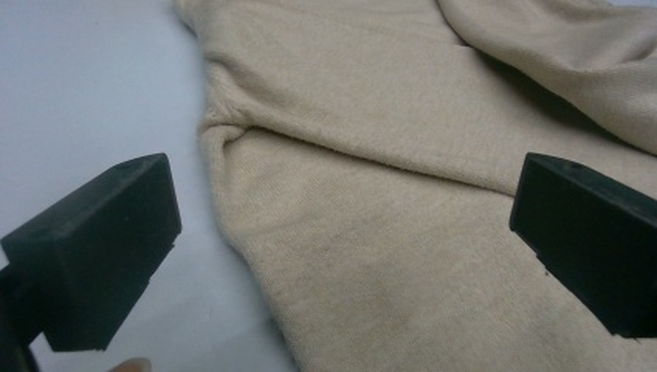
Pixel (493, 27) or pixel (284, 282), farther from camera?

Pixel (493, 27) is the farther one.

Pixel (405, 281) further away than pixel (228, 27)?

no

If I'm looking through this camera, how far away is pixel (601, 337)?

118mm from the camera.

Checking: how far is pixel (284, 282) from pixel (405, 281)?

They're about 45mm apart.

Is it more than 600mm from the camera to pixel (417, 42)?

no

